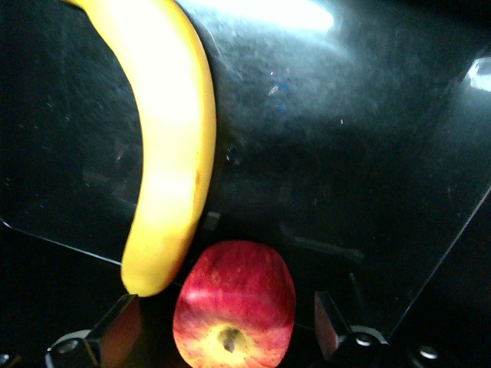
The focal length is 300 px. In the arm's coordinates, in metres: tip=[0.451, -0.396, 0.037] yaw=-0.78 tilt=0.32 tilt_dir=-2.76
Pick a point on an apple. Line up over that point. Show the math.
Apple: pixel (234, 303)
Where the gripper would land: (229, 299)
Offset right in the image ~ 0.006 m
Offset up in the image ~ 0.015 m
Image right, in the arm's axes = (cos(yaw), sin(yaw)) = (cos(-0.78), sin(-0.78)) = (0.711, -0.703)
Image up, in the arm's axes = (-sin(yaw), cos(yaw)) = (0.703, 0.711)
Move = offset right * image right + offset up * image up = 0.006 * (0.711, -0.703) + 0.015 * (0.703, 0.711) = (0.015, 0.006) m
Target = tip + move = (0.451, -0.396) + (0.015, 0.006) = (0.466, -0.390) m
Distance to move = sqrt(0.015**2 + 0.006**2) = 0.016 m
Lined up before moving (within 0.02 m)? 0.016 < 0.02, so yes
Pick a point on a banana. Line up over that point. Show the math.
Banana: pixel (173, 153)
Where the gripper would land: (229, 299)
Offset right in the image ~ -0.025 m
Offset up in the image ~ 0.081 m
Image right, in the arm's axes = (cos(yaw), sin(yaw)) = (cos(-0.78), sin(-0.78)) = (0.711, -0.703)
Image up, in the arm's axes = (-sin(yaw), cos(yaw)) = (0.703, 0.711)
Move = offset right * image right + offset up * image up = -0.025 * (0.711, -0.703) + 0.081 * (0.703, 0.711) = (0.039, 0.075) m
Target = tip + move = (0.451, -0.396) + (0.039, 0.075) = (0.490, -0.321) m
Distance to move = sqrt(0.039**2 + 0.075**2) = 0.085 m
Lined up before moving (within 0.02 m)? 0.085 >= 0.02, so no
